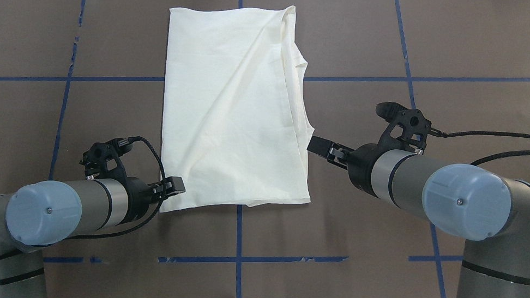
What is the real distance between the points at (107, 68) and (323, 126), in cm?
52.1
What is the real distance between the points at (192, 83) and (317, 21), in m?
0.355
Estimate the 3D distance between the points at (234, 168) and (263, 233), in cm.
14.5
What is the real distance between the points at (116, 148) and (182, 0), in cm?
50.8
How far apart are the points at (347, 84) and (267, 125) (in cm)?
21.8
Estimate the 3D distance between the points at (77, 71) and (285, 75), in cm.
49.1
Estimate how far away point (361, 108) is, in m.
0.875
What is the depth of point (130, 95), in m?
0.885
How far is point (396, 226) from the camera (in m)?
0.786
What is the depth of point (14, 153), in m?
0.828
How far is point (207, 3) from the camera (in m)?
0.976
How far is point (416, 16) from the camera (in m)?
0.971
